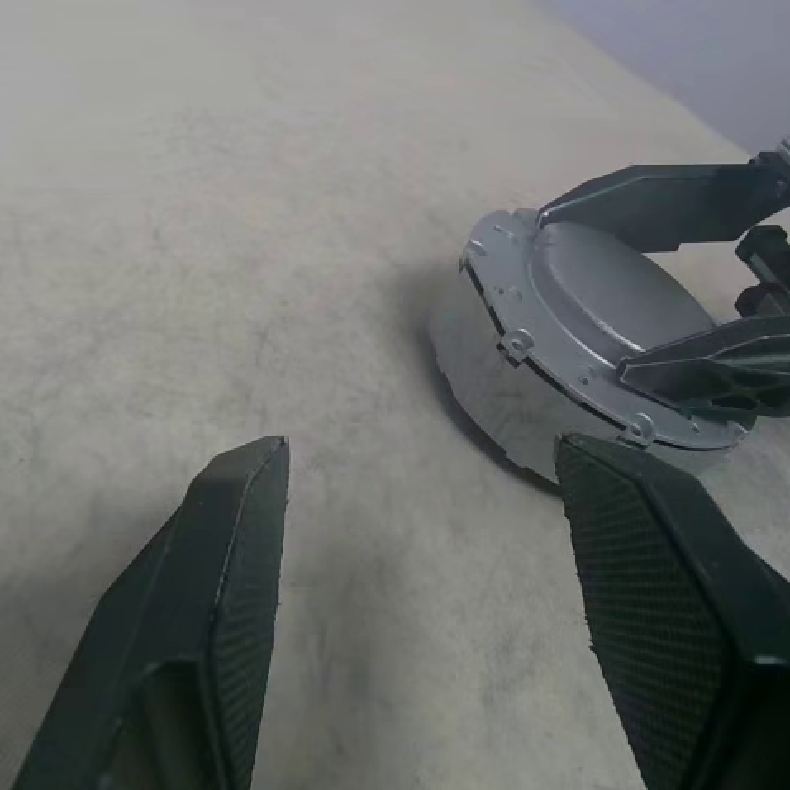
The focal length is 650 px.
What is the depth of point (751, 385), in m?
0.135
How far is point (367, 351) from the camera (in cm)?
16.3
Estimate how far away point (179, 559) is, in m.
0.069
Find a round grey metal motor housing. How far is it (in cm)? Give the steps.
Position in the image: (539, 318)
Opposite edges: (468, 245), (695, 472)
Apparent span = √((695 − 468)² + (472 − 245)²) = 321 px
Physical span ≈ 7.5 cm
Distance = focal length × physical span ÷ apparent span = 650 × 7.5 ÷ 321 = 15.2 cm
